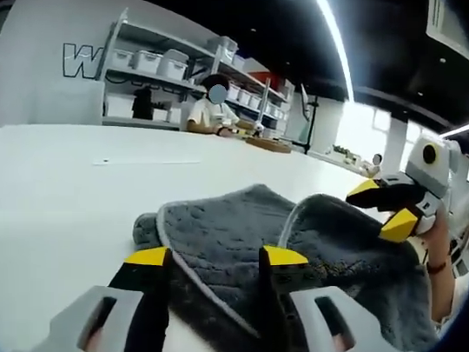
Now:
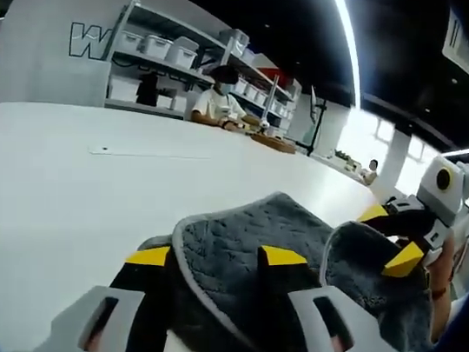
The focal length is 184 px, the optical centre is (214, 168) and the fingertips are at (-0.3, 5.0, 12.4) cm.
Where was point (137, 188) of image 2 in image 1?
[135, 189]
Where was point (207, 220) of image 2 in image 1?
[187, 205]
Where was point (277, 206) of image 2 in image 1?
[255, 195]
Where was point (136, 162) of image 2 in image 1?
[134, 170]
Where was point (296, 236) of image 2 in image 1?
[271, 219]
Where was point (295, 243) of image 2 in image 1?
[271, 226]
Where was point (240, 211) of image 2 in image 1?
[219, 199]
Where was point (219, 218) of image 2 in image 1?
[198, 204]
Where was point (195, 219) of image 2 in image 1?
[177, 204]
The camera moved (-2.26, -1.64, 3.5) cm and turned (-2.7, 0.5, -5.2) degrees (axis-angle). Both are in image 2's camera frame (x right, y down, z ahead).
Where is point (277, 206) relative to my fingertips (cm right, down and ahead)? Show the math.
In image 1: (255, 195)
Lens distortion: too large to triangulate
Depth ≈ 23.1 cm
Right of the camera ≈ 8.4 cm
Down from the camera ≈ 5.1 cm
From the fingertips = (right, down, depth) − fingertips = (8.4, 5.1, 23.1) − (-0.3, 5.0, 12.4) = (8.7, 0.1, 10.7) cm
Between the fingers? no
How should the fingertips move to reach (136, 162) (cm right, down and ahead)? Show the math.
In image 1: (134, 170)
Lens distortion: small
Without the rotation = (134, 170) rotated by (2.7, -0.5, 5.2) degrees = (133, 154)
Parallax in y = 154 − 162 = -8 px, too small to triangulate
Depth ≈ 30.2 cm
Right of the camera ≈ -13.6 cm
Down from the camera ≈ -1.1 cm
From the fingertips = (right, down, depth) − fingertips = (-13.6, -1.1, 30.2) − (-0.3, 5.0, 12.4) = (-13.3, -6.1, 17.8) cm
Between the fingers? no
